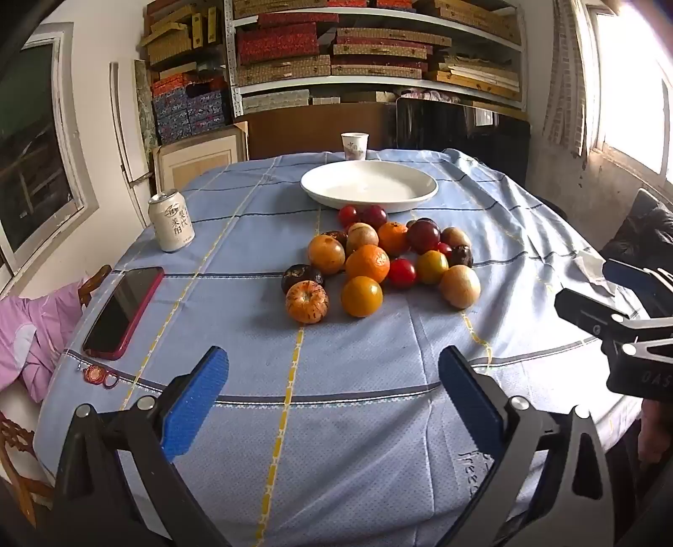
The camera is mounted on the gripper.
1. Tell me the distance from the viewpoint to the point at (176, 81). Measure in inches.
approximately 42.3in
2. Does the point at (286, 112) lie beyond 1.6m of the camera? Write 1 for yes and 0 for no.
0
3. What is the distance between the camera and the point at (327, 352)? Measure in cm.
approximately 20.8cm
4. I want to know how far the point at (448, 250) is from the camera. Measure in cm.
approximately 28.2cm
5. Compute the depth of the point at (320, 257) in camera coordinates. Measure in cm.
approximately 27.7cm
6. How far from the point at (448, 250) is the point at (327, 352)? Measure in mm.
approximately 184mm
